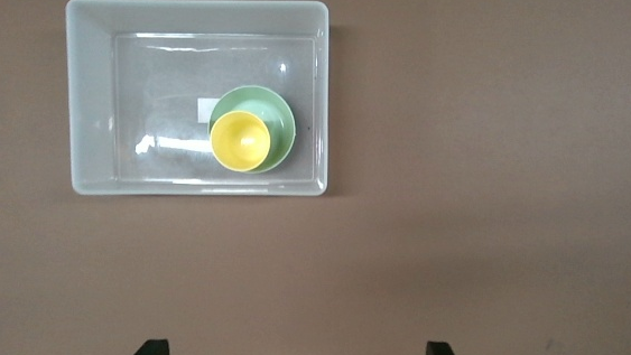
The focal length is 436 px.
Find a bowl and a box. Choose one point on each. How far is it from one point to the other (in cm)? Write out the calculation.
Bowl: pixel (278, 116), depth ≈ 61.1 cm
Box: pixel (92, 99), depth ≈ 57.8 cm
Offset in the image plane ≈ 24.7 cm
Depth offset = 61.1 − 57.8 = 3.3 cm
Total distance = √(offset in the image plane² + depth offset²) = √(24.7² + 3.3²) = 24.9 cm
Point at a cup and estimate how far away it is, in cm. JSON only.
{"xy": [240, 142], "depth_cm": 57.6}
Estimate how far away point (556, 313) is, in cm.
67.5
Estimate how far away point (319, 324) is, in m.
0.662
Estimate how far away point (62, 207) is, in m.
0.634
